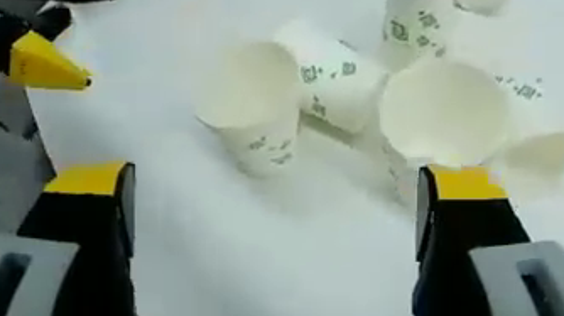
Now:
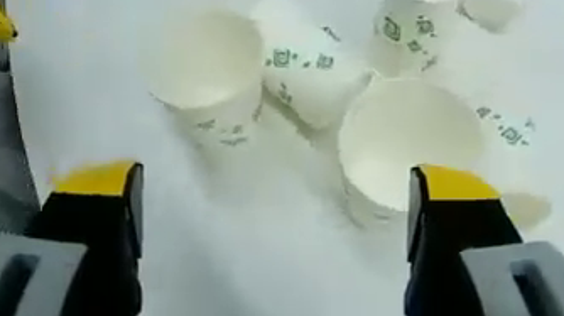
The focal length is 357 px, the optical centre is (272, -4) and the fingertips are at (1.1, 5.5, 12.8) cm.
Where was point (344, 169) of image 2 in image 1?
[396, 149]
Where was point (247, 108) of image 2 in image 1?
[291, 123]
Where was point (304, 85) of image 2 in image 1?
[334, 94]
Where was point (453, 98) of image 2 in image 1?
[471, 70]
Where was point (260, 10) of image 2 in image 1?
[282, 36]
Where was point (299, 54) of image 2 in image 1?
[324, 68]
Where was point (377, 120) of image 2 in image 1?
[411, 102]
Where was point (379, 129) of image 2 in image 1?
[415, 109]
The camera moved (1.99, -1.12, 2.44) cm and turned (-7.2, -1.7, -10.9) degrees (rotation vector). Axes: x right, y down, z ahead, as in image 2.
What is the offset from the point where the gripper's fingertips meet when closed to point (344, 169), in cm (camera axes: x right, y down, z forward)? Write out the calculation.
In image 1: (396, 149)
Lens distortion: large, but it has little effect on this depth
With the camera's turn undone = (396, 149) rotated by (7.2, 1.7, 10.9) degrees = (376, 120)
Shift in y = 120 - 169 = -49 px
Pixels from centre = 120 - (-4) = 124 px
Depth = (focal length * move down - pixels from centre * move ahead) / shift = (357 * (-1.12) - 124 * 2.44) / (-49) = (-399.84 - 302.56) / (-49) = -702.4 / (-49) = 14.3 cm
Right of the camera ≈ 3.2 cm
Down from the camera ≈ 7.7 cm
Offset = (right, down, depth) - fingertips = (3.2, 7.7, 14.3) - (1.1, 5.5, 12.8) = (2.1, 2.2, 1.5) cm
Between the fingers? no
